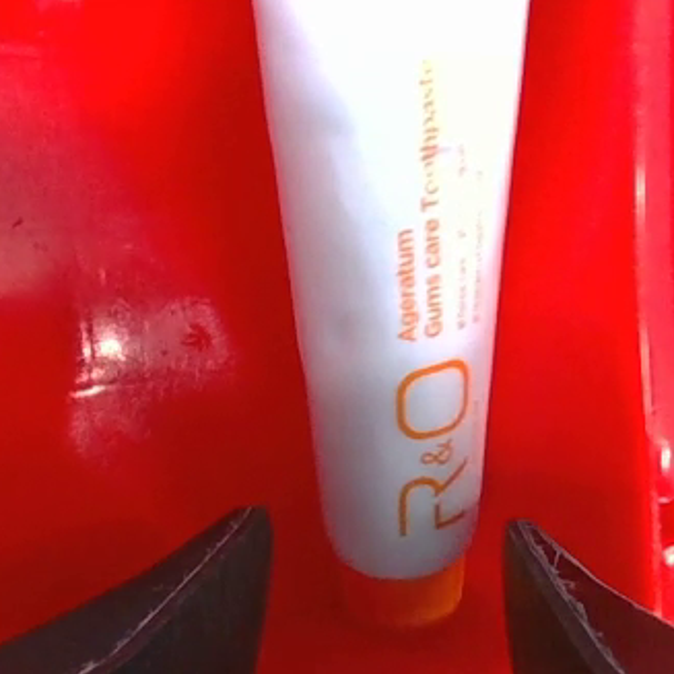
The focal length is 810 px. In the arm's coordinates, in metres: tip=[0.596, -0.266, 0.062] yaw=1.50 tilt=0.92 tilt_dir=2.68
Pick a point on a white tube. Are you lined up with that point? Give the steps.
White tube: pixel (388, 38)
Spot straight below the gripper: (382, 533)
Offset right in the picture ≈ -0.020 m
Offset up in the picture ≈ 0.067 m
Picture right, in the arm's axes = (cos(yaw), sin(yaw)) = (cos(1.50), sin(1.50)) = (0.071, 0.997)
Picture up, in the arm's axes = (-sin(yaw), cos(yaw)) = (-0.997, 0.071)
Move = offset right * picture right + offset up * picture up = -0.020 * (0.071, 0.997) + 0.067 * (-0.997, 0.071) = (-0.068, -0.015) m
Target = tip + move = (0.596, -0.266) + (-0.068, -0.015) = (0.528, -0.281) m
Distance to move = sqrt((-0.068)^2 + (-0.015)^2) = 0.070 m
Lined up (within 0.02 m)? 0.070 >= 0.02, so no
